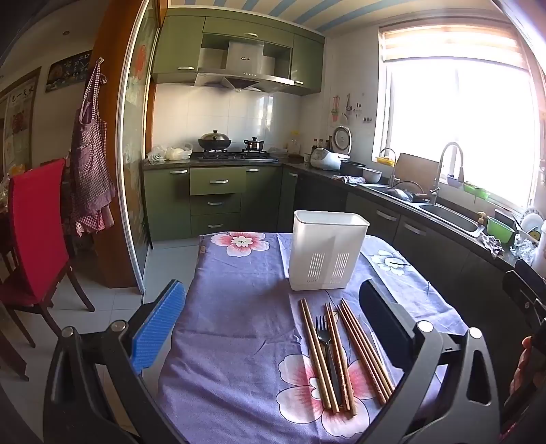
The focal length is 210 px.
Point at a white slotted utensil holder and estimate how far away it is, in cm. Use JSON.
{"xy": [328, 251], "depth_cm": 38.3}
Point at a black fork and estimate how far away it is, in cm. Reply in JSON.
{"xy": [326, 348], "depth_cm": 28.2}
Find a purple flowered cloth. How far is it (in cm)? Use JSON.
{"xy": [239, 307], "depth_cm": 36.1}
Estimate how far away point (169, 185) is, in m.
1.574
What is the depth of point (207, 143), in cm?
175.0
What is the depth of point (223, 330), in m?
0.307
